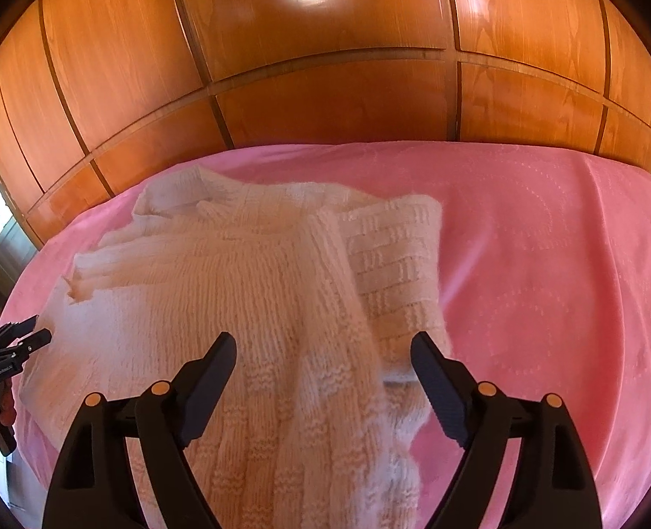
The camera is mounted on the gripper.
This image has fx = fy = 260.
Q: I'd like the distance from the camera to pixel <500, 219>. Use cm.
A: 20.2
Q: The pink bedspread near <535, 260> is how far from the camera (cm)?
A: 16.8
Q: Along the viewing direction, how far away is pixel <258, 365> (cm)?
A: 14.1
